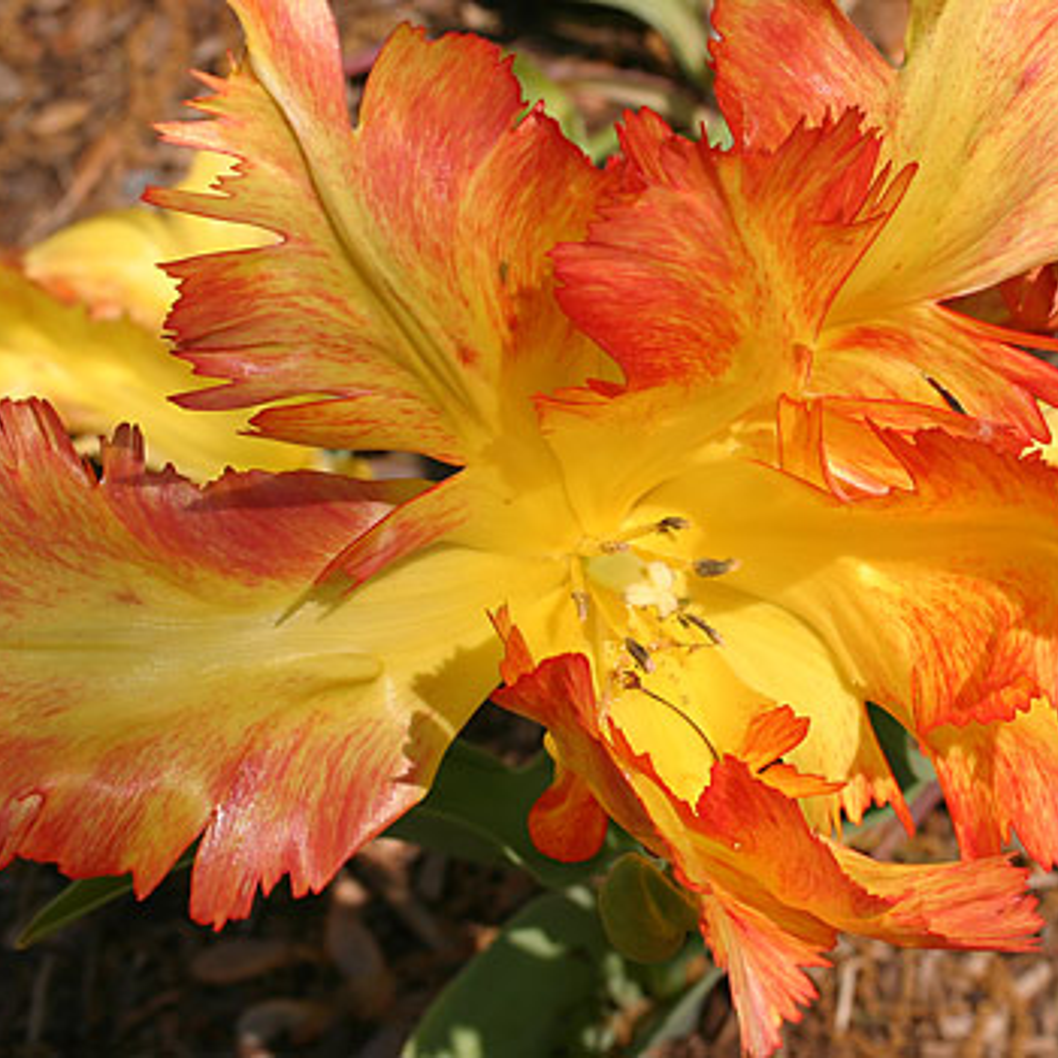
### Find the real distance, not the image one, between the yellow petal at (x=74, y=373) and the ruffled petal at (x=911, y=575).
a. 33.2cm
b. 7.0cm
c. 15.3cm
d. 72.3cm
c

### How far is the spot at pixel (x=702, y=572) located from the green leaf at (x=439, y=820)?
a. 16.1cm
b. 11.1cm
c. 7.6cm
c

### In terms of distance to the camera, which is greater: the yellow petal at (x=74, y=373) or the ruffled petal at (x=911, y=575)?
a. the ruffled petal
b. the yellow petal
b

